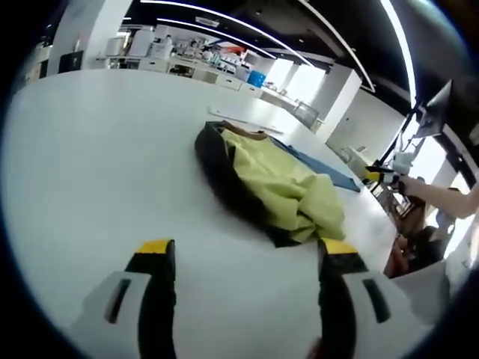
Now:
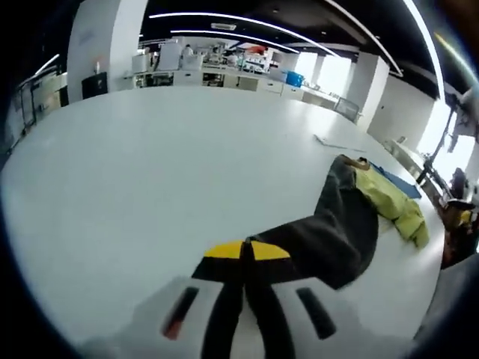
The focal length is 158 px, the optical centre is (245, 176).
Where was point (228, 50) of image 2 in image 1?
[206, 46]
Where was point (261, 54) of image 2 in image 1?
[238, 54]
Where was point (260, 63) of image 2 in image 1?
[234, 63]
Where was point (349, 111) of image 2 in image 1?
[309, 117]
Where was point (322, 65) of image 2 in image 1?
[295, 73]
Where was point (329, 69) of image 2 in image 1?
[302, 78]
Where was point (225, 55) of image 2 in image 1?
[202, 51]
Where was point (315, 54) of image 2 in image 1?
[291, 62]
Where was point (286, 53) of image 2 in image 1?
[263, 57]
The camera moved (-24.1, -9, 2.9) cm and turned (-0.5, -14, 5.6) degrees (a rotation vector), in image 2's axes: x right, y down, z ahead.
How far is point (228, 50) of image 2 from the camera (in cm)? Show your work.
Match in image 1: (206, 46)
Lens distortion: too large to triangulate
Depth ~ 465.6 cm
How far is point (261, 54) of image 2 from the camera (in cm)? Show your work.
Match in image 1: (238, 54)
Lens distortion: too large to triangulate
Depth ~ 500.1 cm
